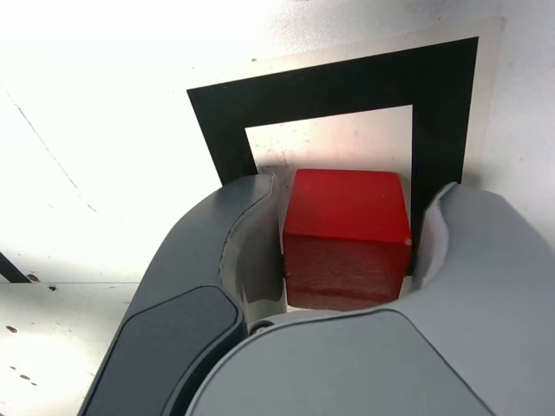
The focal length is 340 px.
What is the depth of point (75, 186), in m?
0.169
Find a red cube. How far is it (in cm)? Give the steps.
Position in the image: (348, 243)
Edges: (283, 238), (410, 242)
Apparent span = √((410 − 283)² + (242 − 238)²) = 127 px
Real span ≈ 3.9 cm
Depth = focal length × real span ÷ apparent span = 340 × 3.9 ÷ 127 = 10.4 cm
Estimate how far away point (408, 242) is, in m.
0.103
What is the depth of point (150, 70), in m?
0.124
